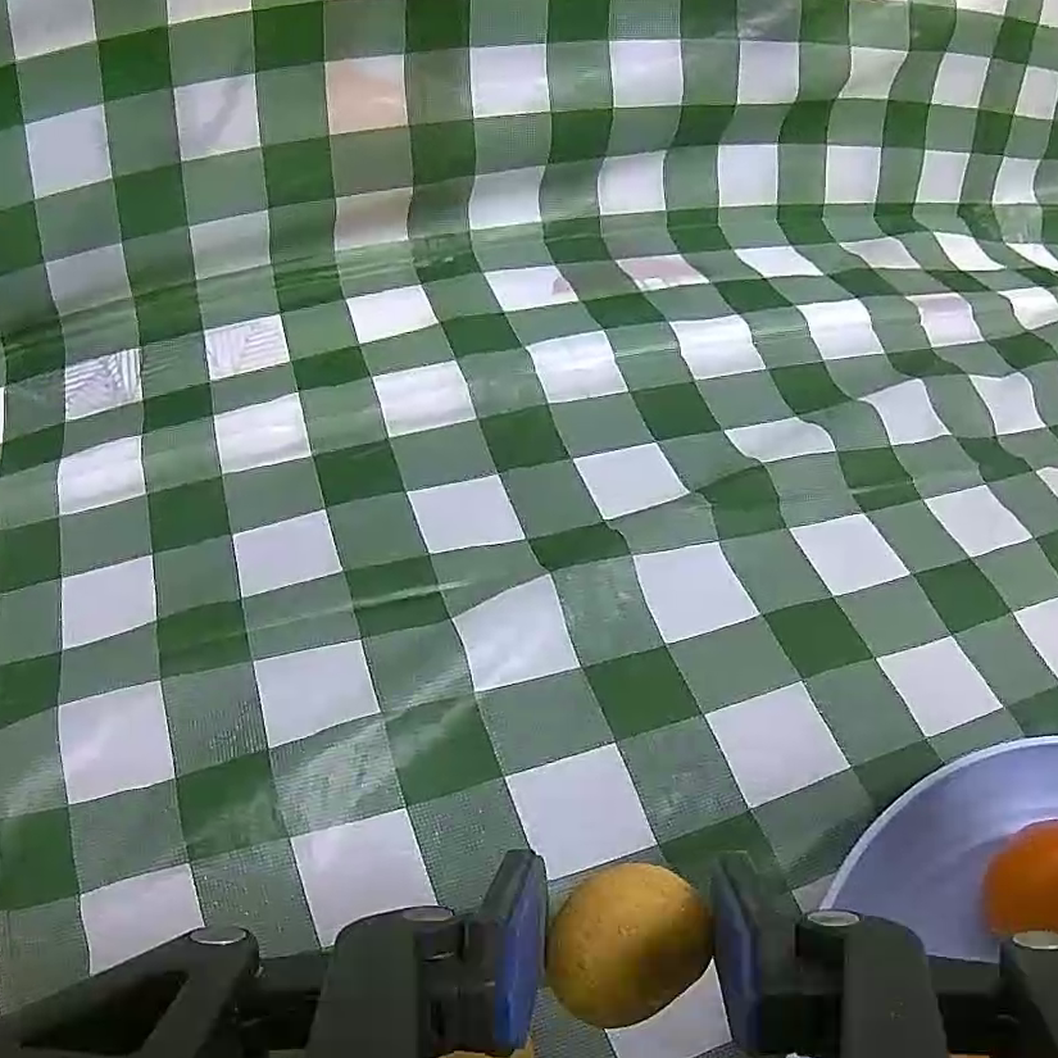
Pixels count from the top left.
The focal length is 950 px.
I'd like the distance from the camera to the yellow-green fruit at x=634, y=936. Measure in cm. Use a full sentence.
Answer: Looking through the camera, the yellow-green fruit at x=634, y=936 is about 13.2 cm away.
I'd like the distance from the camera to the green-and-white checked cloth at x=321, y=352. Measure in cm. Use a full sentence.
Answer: Looking through the camera, the green-and-white checked cloth at x=321, y=352 is about 34.7 cm away.
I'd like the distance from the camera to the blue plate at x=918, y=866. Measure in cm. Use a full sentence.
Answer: Looking through the camera, the blue plate at x=918, y=866 is about 24.3 cm away.
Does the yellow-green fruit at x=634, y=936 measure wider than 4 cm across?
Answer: Nope.
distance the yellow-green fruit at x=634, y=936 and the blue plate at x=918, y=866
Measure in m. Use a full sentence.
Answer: Going straight from the yellow-green fruit at x=634, y=936 to the blue plate at x=918, y=866 covers 0.136 m.
